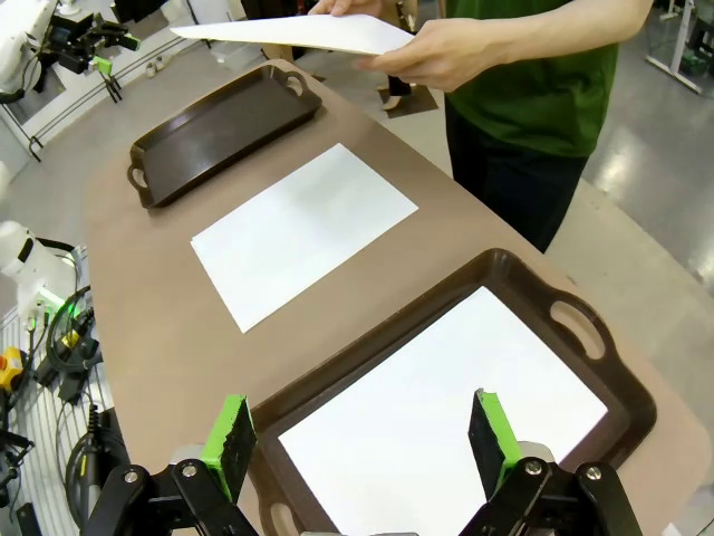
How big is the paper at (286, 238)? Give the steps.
Actual span ≈ 29.7 cm
Edge pixels: (215, 287), (378, 175)
Apparent span = √((378 - 215)² + (287 - 175)²) = 198 px
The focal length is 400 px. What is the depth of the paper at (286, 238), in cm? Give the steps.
Distance from the camera = focal length × actual span / apparent span = 400 × 29.7 / 198 = 60.0 cm
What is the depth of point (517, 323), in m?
0.436
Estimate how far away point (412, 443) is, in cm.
38.9
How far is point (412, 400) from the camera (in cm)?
41.4
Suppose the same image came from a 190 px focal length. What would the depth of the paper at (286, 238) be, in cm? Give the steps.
Distance from the camera = focal length × actual span / apparent span = 190 × 29.7 / 198 = 28.5 cm
